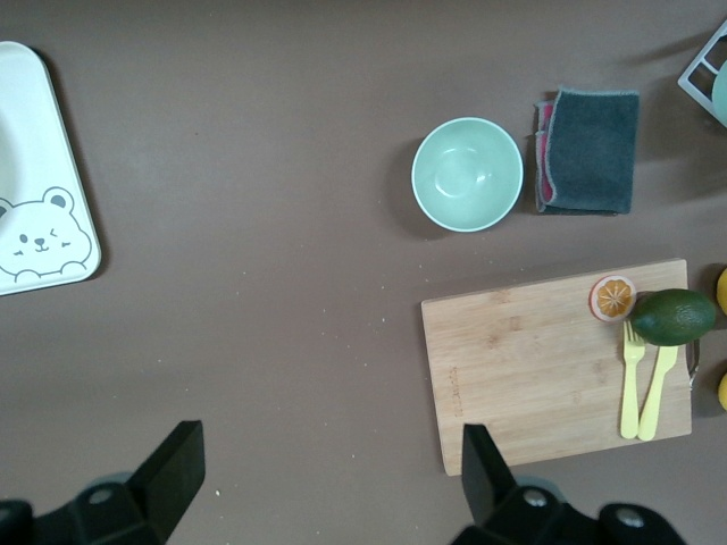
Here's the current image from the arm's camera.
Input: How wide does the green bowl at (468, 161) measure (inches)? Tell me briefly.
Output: The breadth of the green bowl at (468, 161) is about 4.7 inches.
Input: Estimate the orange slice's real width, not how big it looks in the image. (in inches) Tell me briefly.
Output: The span of the orange slice from edge to edge is 2.2 inches.
